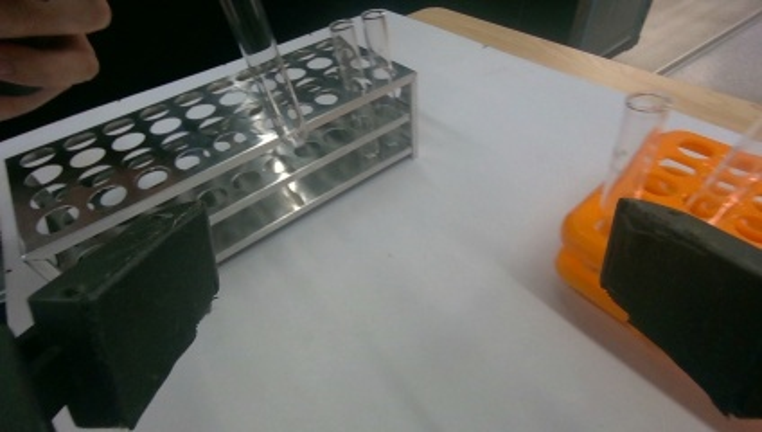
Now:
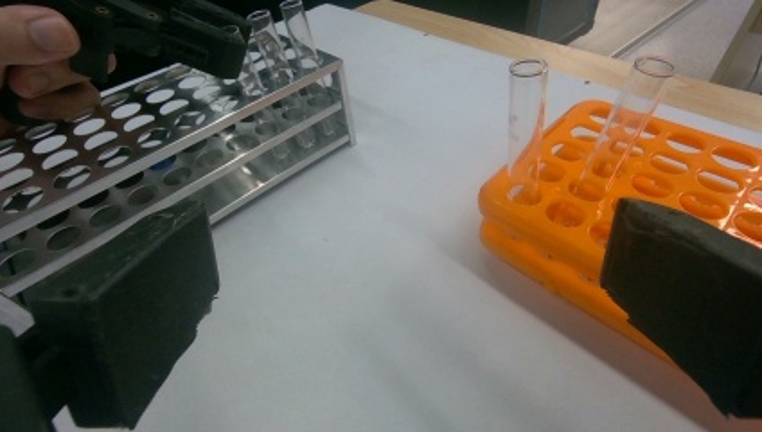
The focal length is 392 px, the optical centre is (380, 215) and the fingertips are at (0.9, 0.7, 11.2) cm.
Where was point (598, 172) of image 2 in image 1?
[694, 211]
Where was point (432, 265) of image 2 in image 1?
[497, 290]
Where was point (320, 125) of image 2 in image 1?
[385, 136]
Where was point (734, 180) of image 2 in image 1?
out of view
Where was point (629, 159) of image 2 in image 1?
[737, 202]
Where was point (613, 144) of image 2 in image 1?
[714, 184]
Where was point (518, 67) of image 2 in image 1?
[635, 100]
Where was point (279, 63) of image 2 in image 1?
[353, 72]
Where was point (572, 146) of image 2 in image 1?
[660, 179]
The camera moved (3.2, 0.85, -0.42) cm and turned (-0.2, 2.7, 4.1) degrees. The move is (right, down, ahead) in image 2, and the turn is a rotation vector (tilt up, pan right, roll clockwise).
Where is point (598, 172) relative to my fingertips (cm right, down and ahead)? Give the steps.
In image 1: (694, 211)
Lens distortion: small
Without the rotation = (694, 211) rotated by (0.2, -2.7, -4.1) degrees = (664, 189)
Disparity in x = 664 − 598 = 66 px
Pixels from centre = 664 − 380 = 284 px
Depth = (focal length × move right − pixels from centre × move ahead) / disparity = (392 × 3.2 − 284 × (-0.42)) / 66 = (1254.4 − (-119.28)) / 66 = 1373.68 / 66 = 20.8 cm
Right of the camera = (x − centre x) × depth / focal length = (598 − 380) × 20.8 / 392 = 11.6 cm
Down from the camera = (y − centre y) × depth / focal length = (172 − 215) × 20.8 / 392 = -2.3 cm
Offset = (right, down, depth) − fingertips = (11.6, -2.3, 20.8) − (0.9, 0.7, 11.2) = (10.7, -3.0, 9.6) cm
Would the fingertips close on that exact spot? no
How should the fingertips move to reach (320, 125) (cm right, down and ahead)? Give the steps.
In image 1: (385, 136)
Lens distortion: small
Without the rotation = (385, 136) rotated by (0.2, -2.7, -4.1) degrees = (361, 135)
Disparity in x = 361 − 320 = 41 px
Pixels from centre = 361 − 380 = -19 px
Depth = (focal length × move right − pixels from centre × move ahead) / disparity = (392 × 3.2 − (-19) × (-0.42)) / 41 = (1254.4 − 7.98) / 41 = 1246.42 / 41 = 30.4 cm
Right of the camera = (x − centre x) × depth / focal length = (320 − 380) × 30.4 / 392 = -4.7 cm
Down from the camera = (y − centre y) × depth / focal length = (125 − 215) × 30.4 / 392 = -7.0 cm
Offset = (right, down, depth) − fingertips = (-4.7, -7.0, 30.4) − (0.9, 0.7, 11.2) = (-5.6, -7.7, 19.2) cm
Would the fingertips close on that exact spot? no
